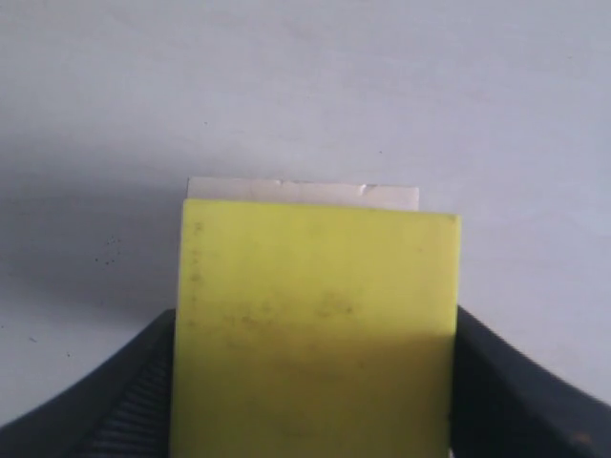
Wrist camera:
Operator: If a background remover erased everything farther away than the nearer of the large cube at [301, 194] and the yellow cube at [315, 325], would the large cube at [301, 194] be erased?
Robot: yes
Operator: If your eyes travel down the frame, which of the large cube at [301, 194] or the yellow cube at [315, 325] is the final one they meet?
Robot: the yellow cube
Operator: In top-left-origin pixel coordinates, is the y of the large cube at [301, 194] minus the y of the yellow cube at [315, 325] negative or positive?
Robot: negative
